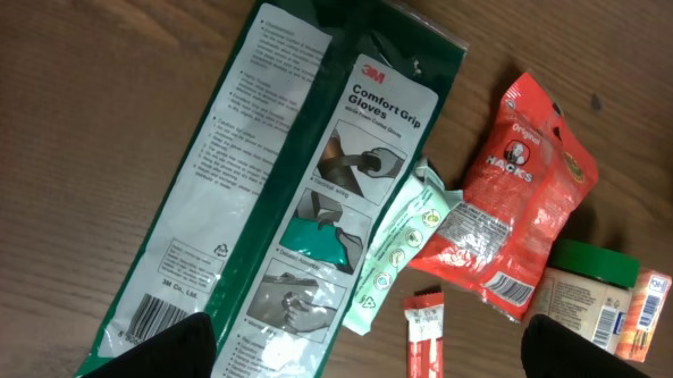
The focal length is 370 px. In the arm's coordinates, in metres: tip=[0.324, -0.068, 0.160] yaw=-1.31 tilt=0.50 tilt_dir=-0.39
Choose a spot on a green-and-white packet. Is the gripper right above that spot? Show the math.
Green-and-white packet: at (422, 204)
Going straight down, the gripper lands at: (293, 246)
Offset right in the picture ~ 0.089 m
Offset up in the picture ~ 0.024 m
Picture right, in the arm's axes = (cos(yaw), sin(yaw)) = (cos(-1.31), sin(-1.31)) = (0.258, -0.966)
Picture up, in the arm's axes = (-sin(yaw), cos(yaw)) = (0.966, 0.258)
Move = offset right * picture right + offset up * picture up = 0.089 * (0.258, -0.966) + 0.024 * (0.966, 0.258) = (0.046, -0.080) m
Goal = tip + move = (0.324, -0.068) + (0.046, -0.080) = (0.370, -0.148) m
Distance to move = sqrt(0.046**2 + (-0.080)**2) = 0.092 m
Lined up (within 0.02 m)? 0.092 >= 0.02, so no
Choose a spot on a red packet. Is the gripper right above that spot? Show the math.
Red packet: at (425, 305)
Going straight down, the gripper lands at: (293, 246)
Offset right in the picture ~ 0.103 m
Offset up in the picture ~ -0.056 m
Picture right, in the arm's axes = (cos(yaw), sin(yaw)) = (cos(-1.31), sin(-1.31)) = (0.258, -0.966)
Picture up, in the arm's axes = (-sin(yaw), cos(yaw)) = (0.966, 0.258)
Move = offset right * picture right + offset up * picture up = 0.103 * (0.258, -0.966) + (-0.056) * (0.966, 0.258) = (-0.028, -0.114) m
Goal = tip + move = (0.324, -0.068) + (-0.028, -0.114) = (0.296, -0.182) m
Distance to move = sqrt((-0.028)**2 + (-0.114)**2) = 0.117 m
Lined up (within 0.02 m)? 0.117 >= 0.02, so no
